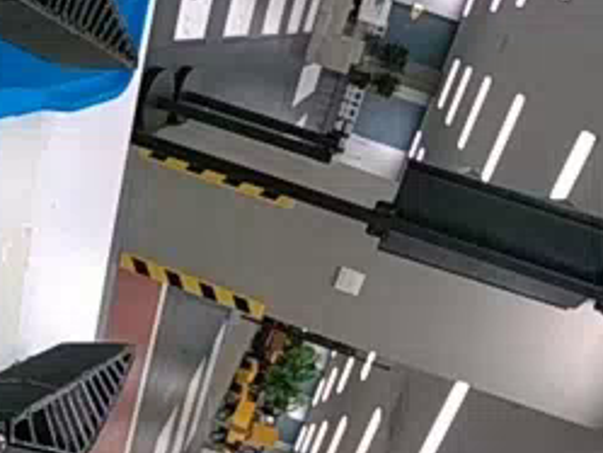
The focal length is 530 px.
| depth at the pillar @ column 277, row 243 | 8 ft. |
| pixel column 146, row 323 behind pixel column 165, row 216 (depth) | 4 ft. |
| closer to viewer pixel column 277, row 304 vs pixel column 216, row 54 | Pixel column 277, row 304. |
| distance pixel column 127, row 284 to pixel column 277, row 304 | 3 ft. |
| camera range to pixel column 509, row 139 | 20 ft. |
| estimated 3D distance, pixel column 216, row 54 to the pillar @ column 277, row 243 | 4 ft. |
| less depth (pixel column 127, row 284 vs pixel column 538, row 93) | Pixel column 127, row 284. |
